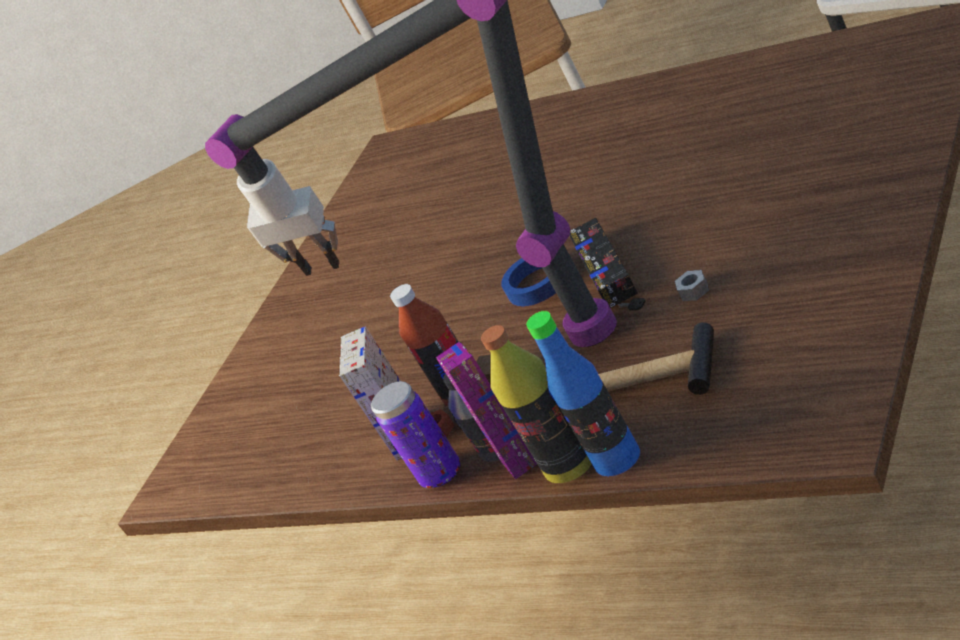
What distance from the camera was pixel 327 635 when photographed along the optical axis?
2918 mm

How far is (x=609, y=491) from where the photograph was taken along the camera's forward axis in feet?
6.215

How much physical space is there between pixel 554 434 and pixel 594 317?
0.897 ft

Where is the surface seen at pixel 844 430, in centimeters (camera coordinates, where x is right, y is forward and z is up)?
(41.5, 178.8, -12.6)

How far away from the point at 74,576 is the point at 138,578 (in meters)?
0.207

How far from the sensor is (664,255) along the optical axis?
2.230 m

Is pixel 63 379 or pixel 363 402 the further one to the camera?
pixel 63 379

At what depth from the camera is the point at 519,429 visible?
1910 mm

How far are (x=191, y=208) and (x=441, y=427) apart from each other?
278.4 centimetres

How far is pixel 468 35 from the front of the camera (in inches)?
140.49

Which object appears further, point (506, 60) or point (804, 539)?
point (804, 539)

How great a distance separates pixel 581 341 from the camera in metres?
2.136

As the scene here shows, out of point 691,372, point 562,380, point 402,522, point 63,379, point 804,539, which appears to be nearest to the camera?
point 562,380

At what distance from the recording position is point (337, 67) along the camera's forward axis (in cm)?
197.9

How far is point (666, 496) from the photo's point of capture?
1.861 metres

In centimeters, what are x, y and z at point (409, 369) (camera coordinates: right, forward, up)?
(-10.3, 230.7, -7.3)

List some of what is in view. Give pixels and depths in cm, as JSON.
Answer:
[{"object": "box", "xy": [602, 263], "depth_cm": 221.9}, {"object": "jar", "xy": [415, 434], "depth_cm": 200.1}]

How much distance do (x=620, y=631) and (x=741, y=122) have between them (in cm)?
85.0
